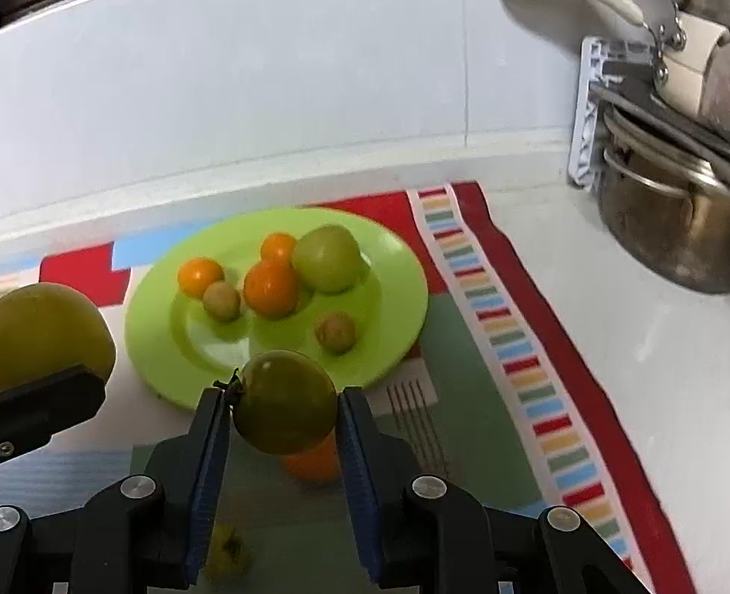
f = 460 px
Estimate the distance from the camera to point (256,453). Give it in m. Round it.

0.25 m

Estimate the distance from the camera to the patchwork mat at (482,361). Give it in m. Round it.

0.29 m

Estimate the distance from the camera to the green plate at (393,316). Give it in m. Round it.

0.31 m

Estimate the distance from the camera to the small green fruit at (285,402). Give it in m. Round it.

0.11 m

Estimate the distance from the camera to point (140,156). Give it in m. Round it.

0.37 m

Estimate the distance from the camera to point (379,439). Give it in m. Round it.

0.10 m

